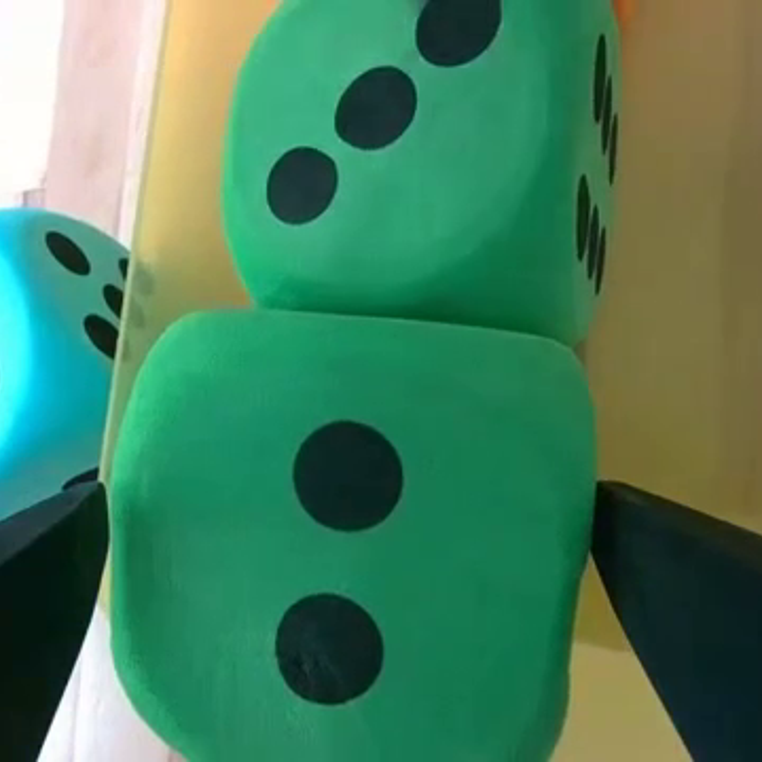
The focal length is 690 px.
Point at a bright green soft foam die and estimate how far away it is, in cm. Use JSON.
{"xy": [348, 559], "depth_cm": 10.2}
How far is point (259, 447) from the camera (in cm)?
10.6
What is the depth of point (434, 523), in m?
0.100
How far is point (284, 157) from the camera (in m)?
0.119
